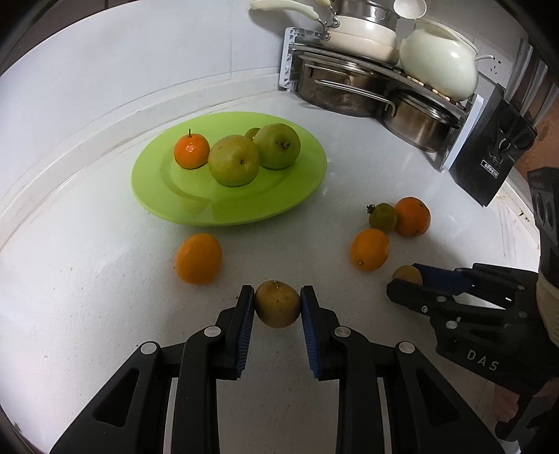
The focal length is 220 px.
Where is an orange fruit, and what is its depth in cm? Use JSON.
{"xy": [198, 258], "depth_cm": 13.3}
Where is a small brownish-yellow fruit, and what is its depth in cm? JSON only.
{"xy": [278, 303], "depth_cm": 10.7}
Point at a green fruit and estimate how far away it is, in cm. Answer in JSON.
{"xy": [383, 217], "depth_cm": 17.7}
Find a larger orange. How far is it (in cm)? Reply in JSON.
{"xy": [412, 217], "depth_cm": 17.3}
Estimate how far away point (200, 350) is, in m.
0.066
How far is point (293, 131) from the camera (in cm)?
20.3
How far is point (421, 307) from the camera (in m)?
0.111
